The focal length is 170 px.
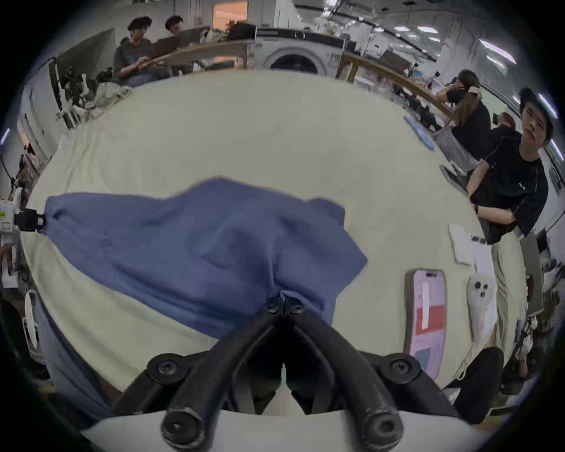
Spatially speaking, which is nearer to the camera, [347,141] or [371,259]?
[371,259]

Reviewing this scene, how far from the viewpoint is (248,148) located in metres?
0.229

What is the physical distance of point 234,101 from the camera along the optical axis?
0.314 meters

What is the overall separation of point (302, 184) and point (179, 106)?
1.312 feet

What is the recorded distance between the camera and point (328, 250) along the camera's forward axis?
5.45 inches

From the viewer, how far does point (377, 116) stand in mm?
386

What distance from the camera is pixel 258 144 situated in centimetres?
23.5

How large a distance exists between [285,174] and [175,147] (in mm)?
192

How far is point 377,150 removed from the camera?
0.911ft

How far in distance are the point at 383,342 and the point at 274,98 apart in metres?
0.508

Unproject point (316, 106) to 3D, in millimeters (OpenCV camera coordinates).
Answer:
(85, -295, 340)

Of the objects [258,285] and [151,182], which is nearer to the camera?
[258,285]

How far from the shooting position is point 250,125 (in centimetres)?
26.2

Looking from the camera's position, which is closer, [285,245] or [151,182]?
[285,245]

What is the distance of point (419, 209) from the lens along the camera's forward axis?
22.0cm

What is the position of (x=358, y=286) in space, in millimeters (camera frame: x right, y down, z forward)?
(78, 62, 154)

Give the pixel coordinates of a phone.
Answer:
(426, 318)

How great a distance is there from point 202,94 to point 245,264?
1.669 feet
